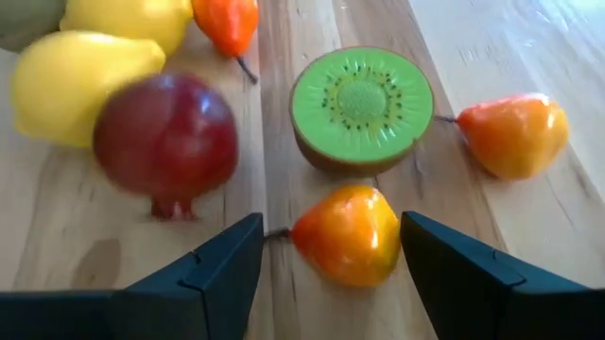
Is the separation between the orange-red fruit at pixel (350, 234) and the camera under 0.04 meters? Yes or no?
No

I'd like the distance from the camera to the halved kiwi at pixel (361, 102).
0.105 meters

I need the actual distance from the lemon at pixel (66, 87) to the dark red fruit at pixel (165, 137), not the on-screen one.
0.046 meters

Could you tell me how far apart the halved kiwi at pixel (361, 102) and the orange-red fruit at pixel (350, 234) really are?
0.045 meters

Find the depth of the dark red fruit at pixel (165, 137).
0.090 meters

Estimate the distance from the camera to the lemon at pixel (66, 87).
0.103 meters

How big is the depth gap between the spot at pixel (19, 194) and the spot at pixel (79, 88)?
0.026 meters

